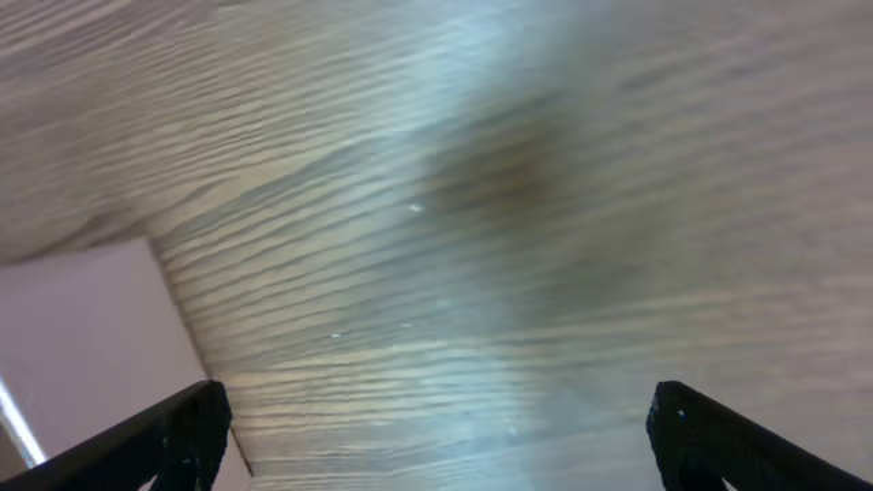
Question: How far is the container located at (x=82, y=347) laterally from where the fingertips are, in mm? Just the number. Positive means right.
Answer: -165

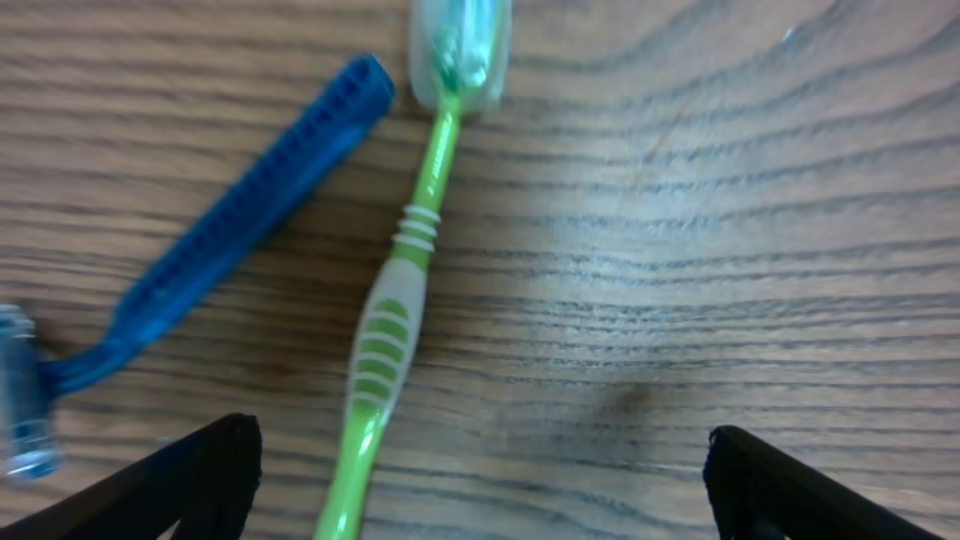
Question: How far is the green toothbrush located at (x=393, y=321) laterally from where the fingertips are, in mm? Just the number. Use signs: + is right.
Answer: -19

